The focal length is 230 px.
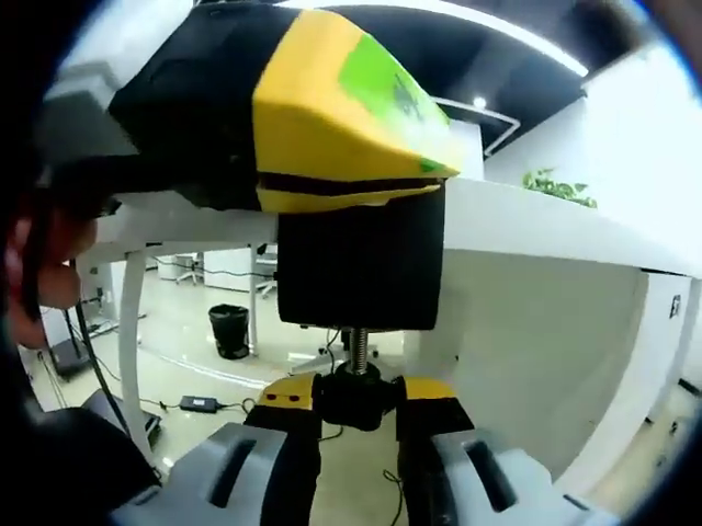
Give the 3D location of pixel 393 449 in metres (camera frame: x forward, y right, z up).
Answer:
(0.607, 0.106, -0.644)

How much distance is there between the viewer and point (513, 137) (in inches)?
106.02

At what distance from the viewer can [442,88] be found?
2242mm

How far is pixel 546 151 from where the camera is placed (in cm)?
201.6

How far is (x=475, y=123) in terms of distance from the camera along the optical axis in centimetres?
279.4

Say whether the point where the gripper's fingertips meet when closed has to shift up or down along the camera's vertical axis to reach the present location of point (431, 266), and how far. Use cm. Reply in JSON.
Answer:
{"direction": "up", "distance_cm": 5.5}

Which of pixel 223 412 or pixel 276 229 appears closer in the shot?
pixel 276 229

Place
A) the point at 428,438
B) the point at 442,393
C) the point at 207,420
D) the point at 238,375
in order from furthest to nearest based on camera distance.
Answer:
the point at 238,375 > the point at 207,420 > the point at 442,393 > the point at 428,438

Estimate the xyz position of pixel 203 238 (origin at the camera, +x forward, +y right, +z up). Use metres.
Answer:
(0.068, -0.056, 0.009)

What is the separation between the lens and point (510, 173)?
9.748ft

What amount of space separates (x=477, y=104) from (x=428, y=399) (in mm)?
3476

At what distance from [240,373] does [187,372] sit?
1.104ft

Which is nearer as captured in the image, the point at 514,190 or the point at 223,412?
the point at 514,190

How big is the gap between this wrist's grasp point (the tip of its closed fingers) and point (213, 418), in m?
0.978

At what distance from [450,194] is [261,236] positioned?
0.059 m

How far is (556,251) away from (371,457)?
0.826 meters

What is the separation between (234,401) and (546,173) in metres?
1.662

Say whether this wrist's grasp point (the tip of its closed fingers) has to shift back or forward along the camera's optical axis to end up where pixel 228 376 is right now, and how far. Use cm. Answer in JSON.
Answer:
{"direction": "forward", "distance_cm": 85.0}

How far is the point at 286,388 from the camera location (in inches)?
3.23

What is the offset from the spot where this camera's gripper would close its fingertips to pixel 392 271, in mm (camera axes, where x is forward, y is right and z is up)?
(-65, -3, 53)

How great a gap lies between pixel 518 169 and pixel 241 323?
3.897 meters

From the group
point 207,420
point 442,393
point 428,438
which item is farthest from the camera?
point 207,420

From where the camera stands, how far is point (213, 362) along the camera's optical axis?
1.072 metres

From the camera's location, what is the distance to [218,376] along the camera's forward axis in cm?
94.8

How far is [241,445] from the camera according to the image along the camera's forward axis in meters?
0.045

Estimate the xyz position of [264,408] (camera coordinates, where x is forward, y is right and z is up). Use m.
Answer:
(0.067, -0.036, -0.053)

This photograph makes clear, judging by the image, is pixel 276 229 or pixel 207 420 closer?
pixel 276 229
